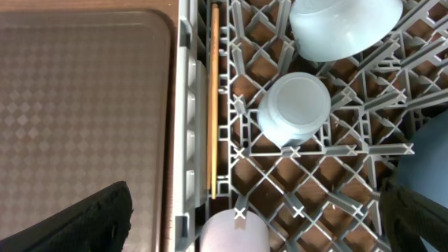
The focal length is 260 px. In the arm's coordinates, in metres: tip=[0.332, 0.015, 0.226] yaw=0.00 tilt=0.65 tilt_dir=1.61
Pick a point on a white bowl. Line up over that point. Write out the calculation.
White bowl: at (346, 12)
Going straight down, the gripper lands at: (256, 177)
Gap right in the image ≈ 0.084 m
Gap up in the image ≈ 0.153 m
Image right, in the arm's axes = (cos(yaw), sin(yaw)) = (cos(0.00), sin(0.00)) = (1.000, 0.000)
Image up, in the arm's axes = (-sin(yaw), cos(yaw)) = (0.000, 1.000)
Move = gap right · image right + gap up · image up = 0.084 · (1.000, 0.000) + 0.153 · (0.000, 1.000) = (0.084, 0.153) m
Goal = tip + move = (0.332, 0.015) + (0.084, 0.153) = (0.416, 0.168) m
Length of the move = √(0.084² + 0.153²) = 0.175 m
Lined up before moving (within 0.02 m)? 0.175 ≥ 0.02, so no
